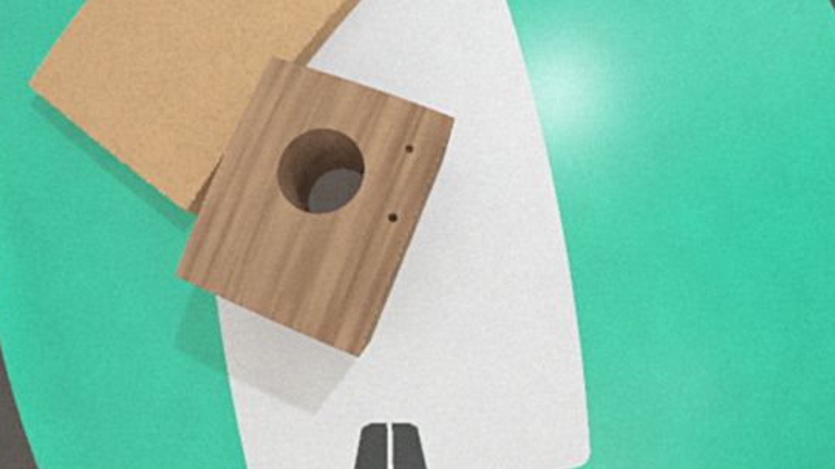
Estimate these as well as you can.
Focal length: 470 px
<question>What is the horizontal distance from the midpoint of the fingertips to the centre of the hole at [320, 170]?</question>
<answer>98mm</answer>
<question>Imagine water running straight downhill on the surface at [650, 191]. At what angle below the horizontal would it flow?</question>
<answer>0°</answer>
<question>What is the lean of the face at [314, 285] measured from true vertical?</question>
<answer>90°</answer>
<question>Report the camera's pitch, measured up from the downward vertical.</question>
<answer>7°</answer>
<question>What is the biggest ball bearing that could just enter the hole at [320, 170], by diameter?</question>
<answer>44mm</answer>
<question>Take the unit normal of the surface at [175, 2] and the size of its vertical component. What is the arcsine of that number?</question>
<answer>90°</answer>
